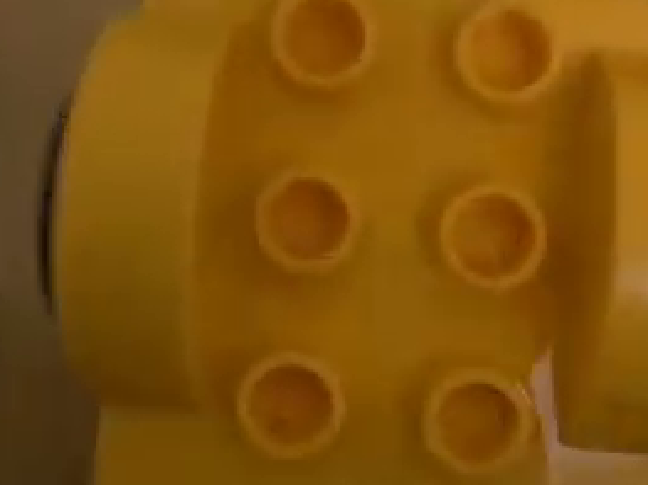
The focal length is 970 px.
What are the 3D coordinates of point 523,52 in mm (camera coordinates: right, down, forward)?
(18, -17, 88)

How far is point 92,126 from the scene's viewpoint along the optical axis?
81 millimetres

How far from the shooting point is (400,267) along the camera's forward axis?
88 millimetres

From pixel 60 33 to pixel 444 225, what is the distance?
0.054 meters

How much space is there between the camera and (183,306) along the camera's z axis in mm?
82

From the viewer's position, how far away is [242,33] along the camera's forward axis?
0.088 m

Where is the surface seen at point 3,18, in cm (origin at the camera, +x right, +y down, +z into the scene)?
(-3.7, -2.6, 11.3)

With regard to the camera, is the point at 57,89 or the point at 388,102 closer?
the point at 388,102

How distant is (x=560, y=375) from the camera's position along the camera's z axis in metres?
0.086

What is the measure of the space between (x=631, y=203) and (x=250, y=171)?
1.32 inches

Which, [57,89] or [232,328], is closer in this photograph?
[232,328]

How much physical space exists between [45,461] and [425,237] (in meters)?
0.054

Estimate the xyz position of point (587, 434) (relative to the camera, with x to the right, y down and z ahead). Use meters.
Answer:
(0.023, 0.017, 0.085)

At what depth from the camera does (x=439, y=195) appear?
88 mm

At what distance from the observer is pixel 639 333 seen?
0.078 meters

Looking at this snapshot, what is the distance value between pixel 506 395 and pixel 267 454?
0.022m

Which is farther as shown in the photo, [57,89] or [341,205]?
[57,89]

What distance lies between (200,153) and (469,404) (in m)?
0.033

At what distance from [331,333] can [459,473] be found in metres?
0.017

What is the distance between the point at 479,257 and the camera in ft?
0.285

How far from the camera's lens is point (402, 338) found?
8.8 centimetres
